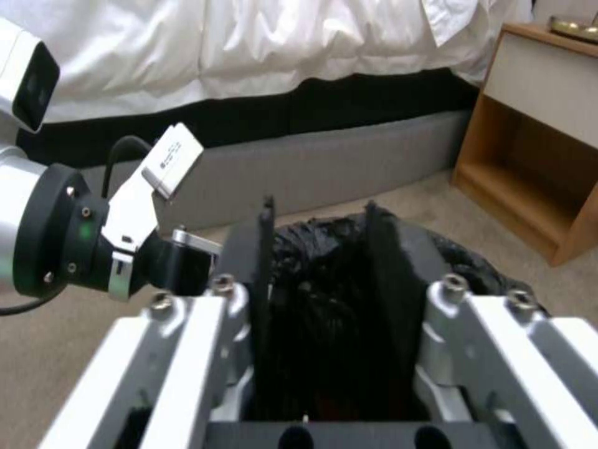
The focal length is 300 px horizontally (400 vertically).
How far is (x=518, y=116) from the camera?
1176 mm

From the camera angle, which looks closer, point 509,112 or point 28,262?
point 28,262

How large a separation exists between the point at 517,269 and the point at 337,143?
0.594m

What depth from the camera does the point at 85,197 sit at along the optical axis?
0.209 metres

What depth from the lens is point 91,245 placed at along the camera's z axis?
201 millimetres

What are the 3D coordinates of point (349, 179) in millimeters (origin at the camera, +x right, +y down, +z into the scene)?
(158, -108, 973)

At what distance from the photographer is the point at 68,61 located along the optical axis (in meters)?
0.525

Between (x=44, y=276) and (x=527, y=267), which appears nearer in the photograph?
(x=44, y=276)

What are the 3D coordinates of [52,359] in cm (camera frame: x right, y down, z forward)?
(-46.8, 19.1, 57.4)

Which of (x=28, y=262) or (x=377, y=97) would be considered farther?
(x=377, y=97)

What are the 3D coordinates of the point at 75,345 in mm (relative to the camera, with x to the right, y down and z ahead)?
(-443, 179, 597)

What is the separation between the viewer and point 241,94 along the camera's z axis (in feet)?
2.250

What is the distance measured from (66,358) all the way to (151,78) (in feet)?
1.426

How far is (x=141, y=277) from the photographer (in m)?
0.218

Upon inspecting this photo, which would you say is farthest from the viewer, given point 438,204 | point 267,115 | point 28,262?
point 438,204

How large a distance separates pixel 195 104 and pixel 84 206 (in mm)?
534

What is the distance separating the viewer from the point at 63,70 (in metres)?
0.525

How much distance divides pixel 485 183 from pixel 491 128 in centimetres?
17.7

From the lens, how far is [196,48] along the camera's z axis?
0.610m

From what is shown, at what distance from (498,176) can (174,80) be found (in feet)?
3.634

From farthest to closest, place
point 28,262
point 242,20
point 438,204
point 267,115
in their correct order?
point 438,204
point 267,115
point 242,20
point 28,262

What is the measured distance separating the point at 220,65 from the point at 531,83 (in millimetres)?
896

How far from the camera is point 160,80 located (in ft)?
1.983
